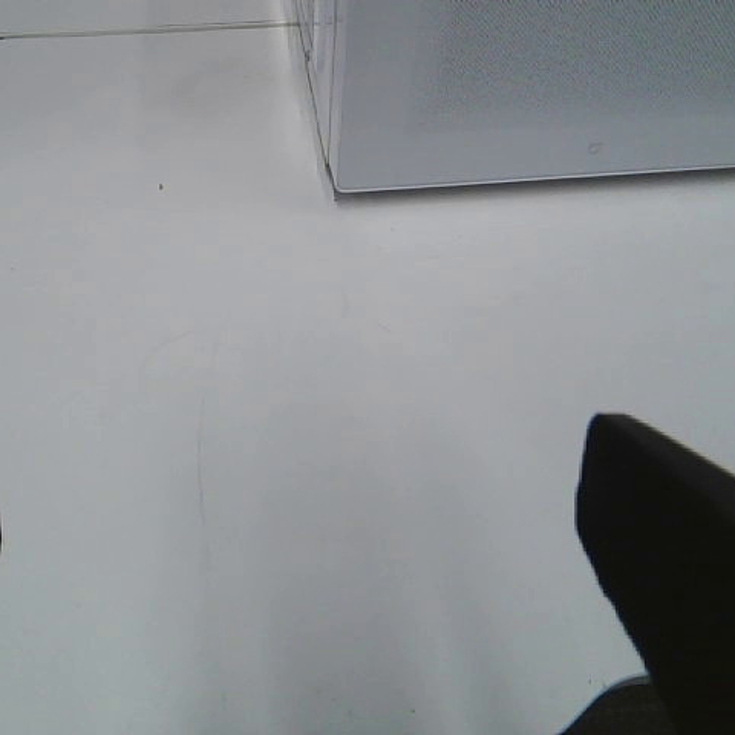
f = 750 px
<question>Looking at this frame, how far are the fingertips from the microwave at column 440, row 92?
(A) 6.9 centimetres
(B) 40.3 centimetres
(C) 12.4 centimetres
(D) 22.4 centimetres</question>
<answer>(B) 40.3 centimetres</answer>
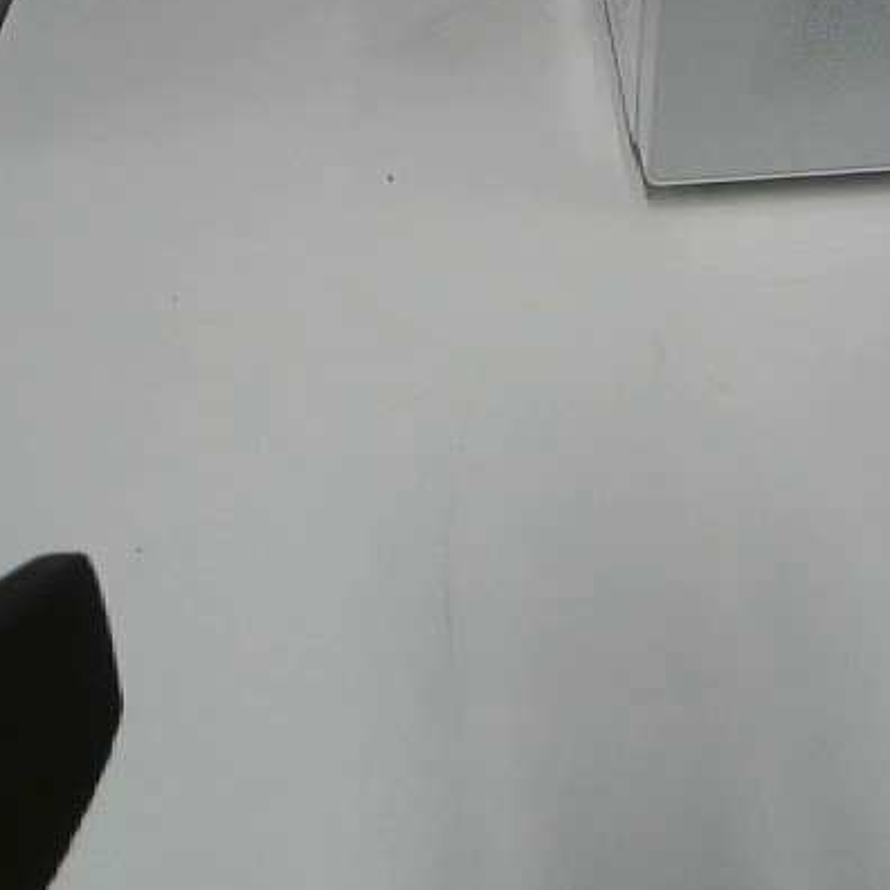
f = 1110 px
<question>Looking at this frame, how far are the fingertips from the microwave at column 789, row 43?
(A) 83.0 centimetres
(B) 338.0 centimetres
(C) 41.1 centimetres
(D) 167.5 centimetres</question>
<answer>(C) 41.1 centimetres</answer>
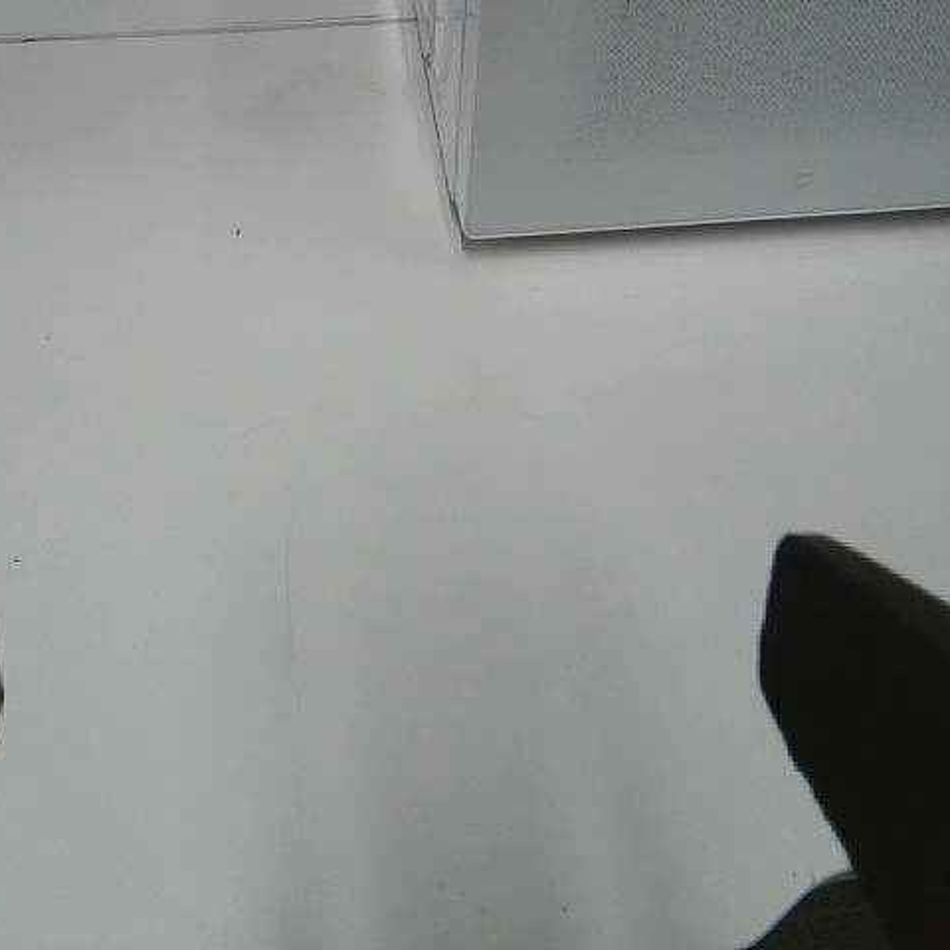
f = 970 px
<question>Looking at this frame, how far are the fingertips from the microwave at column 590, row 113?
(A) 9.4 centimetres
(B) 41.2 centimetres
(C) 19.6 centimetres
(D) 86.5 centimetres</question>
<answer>(B) 41.2 centimetres</answer>
